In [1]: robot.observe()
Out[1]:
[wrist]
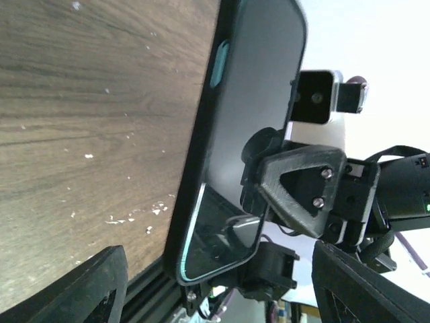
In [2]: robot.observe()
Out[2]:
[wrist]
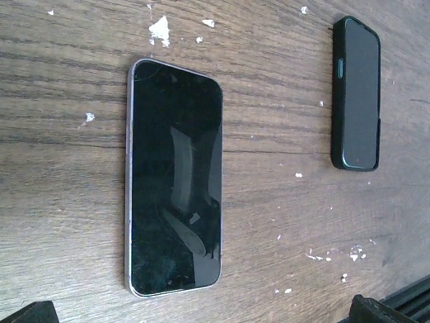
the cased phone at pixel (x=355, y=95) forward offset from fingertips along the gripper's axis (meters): 0.27
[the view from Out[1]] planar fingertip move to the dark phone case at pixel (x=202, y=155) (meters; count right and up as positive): [-0.01, 0.03]
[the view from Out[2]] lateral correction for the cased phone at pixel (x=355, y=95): right
